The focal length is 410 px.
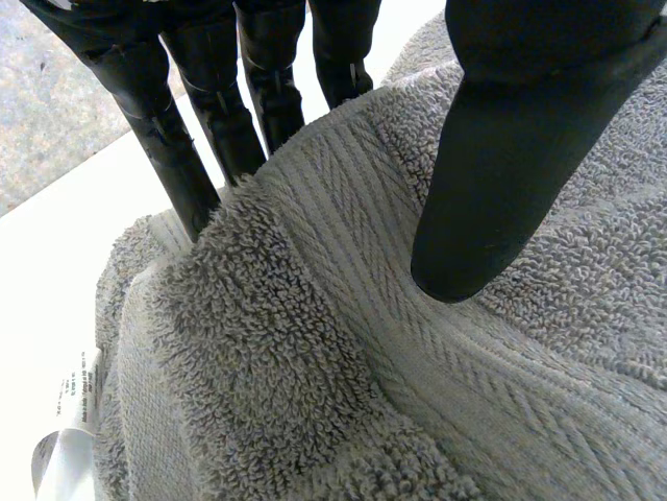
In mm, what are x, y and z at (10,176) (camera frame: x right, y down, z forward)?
(-360, -86, 451)

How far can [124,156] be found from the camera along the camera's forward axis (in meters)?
0.445

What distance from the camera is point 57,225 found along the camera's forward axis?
38.6 cm

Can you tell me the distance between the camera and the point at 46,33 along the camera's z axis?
426 mm

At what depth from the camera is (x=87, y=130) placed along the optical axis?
1.563ft

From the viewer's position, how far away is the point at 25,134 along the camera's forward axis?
445mm

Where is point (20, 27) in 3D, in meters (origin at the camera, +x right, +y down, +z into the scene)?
(-0.319, -0.230, 0.413)

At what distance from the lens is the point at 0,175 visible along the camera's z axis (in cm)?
44.6

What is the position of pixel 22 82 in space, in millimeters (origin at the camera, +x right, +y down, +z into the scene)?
(-330, -181, 429)

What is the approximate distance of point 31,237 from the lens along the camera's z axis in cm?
38.7

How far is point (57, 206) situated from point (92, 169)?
0.058 m

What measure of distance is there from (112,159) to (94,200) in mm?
83

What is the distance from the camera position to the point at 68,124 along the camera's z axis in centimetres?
46.4

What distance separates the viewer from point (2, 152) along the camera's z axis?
440mm
